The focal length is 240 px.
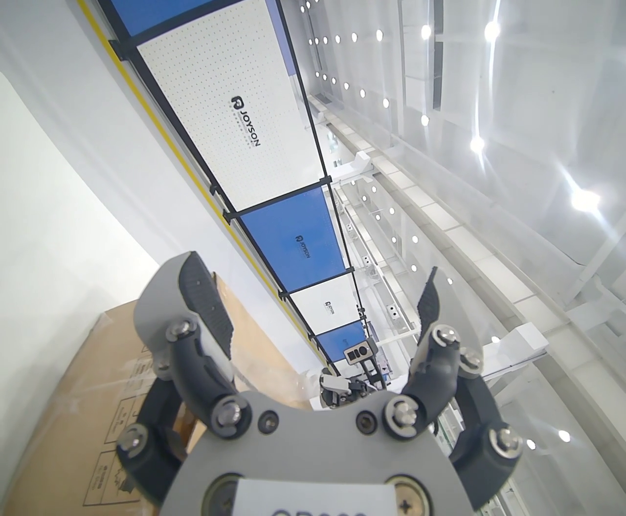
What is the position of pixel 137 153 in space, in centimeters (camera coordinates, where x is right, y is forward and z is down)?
(-111.7, 137.9, -64.5)

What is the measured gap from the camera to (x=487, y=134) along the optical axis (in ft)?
19.819

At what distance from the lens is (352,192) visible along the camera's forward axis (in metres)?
10.385

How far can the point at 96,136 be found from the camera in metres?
1.099

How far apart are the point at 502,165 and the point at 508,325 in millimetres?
4426

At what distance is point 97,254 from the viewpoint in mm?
303

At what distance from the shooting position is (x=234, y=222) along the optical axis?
253.7cm

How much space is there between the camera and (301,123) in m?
2.013

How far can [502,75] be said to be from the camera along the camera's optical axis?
5.091m

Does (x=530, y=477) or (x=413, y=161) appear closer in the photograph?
(x=530, y=477)

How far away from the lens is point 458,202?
7.748 meters

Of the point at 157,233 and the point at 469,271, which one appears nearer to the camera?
the point at 157,233

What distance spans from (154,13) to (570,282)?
845.9cm

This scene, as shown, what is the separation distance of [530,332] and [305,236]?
6.137 meters

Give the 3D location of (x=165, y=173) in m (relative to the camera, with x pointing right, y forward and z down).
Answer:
(-1.088, 1.607, -0.602)

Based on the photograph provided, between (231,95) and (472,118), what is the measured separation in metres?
7.173

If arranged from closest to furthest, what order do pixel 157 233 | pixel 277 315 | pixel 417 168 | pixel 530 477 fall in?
1. pixel 157 233
2. pixel 277 315
3. pixel 530 477
4. pixel 417 168

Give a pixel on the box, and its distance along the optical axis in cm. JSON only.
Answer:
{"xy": [73, 390], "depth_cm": 18.7}
